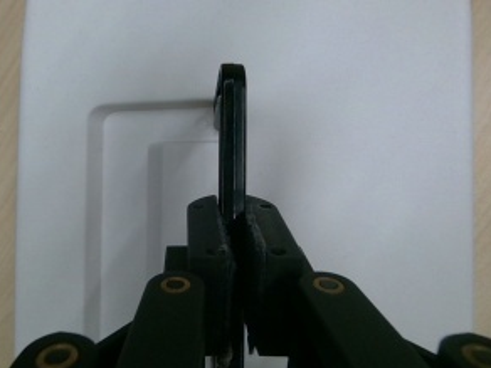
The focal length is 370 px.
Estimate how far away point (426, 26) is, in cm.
17.0
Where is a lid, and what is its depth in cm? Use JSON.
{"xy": [360, 152], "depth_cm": 17.1}
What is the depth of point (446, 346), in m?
0.059
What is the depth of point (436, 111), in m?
0.167
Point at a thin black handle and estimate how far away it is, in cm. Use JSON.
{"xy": [231, 140], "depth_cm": 10.2}
